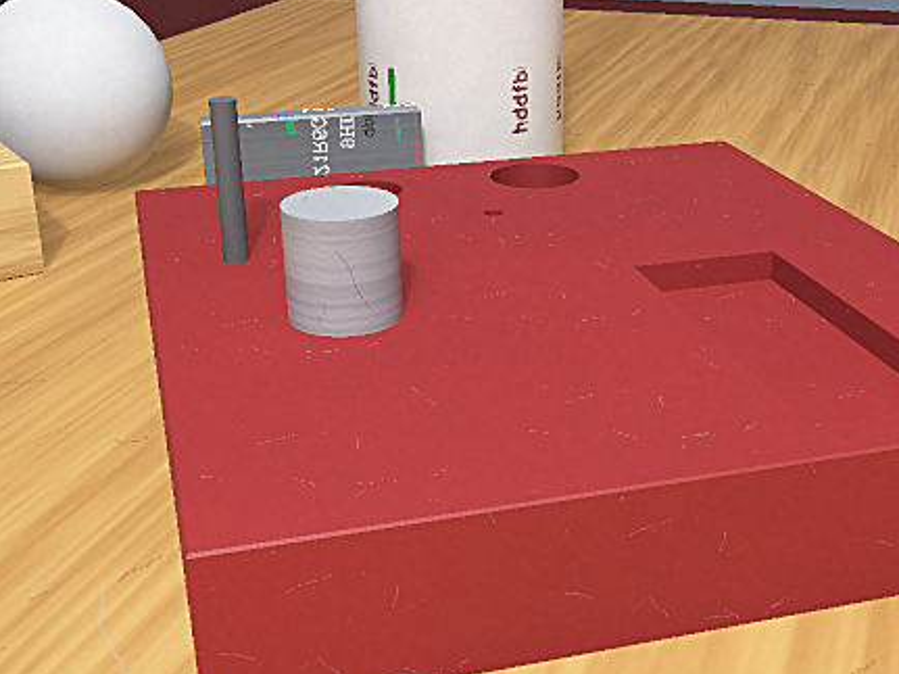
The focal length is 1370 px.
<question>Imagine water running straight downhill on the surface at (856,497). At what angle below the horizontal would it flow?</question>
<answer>90 deg</answer>
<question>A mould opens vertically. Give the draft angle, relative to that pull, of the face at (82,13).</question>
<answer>56 deg</answer>
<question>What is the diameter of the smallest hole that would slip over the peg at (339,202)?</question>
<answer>23 mm</answer>
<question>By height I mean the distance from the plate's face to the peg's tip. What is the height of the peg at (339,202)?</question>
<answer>24 mm</answer>
